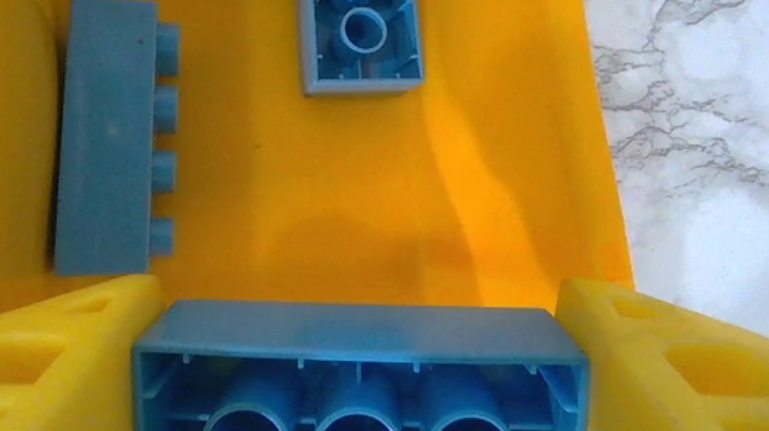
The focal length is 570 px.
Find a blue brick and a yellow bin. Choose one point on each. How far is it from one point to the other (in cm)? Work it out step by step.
Blue brick: pixel (116, 105), depth ≈ 13.0 cm
Yellow bin: pixel (464, 190), depth ≈ 14.8 cm
Offset in the image plane ≈ 8.5 cm
Depth offset = 14.8 − 13.0 = 1.8 cm
Distance = √(offset in the image plane² + depth offset²) = √(8.5² + 1.8²) = 8.7 cm
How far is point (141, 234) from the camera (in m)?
0.128
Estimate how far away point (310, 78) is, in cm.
15.8
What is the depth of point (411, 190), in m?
0.173
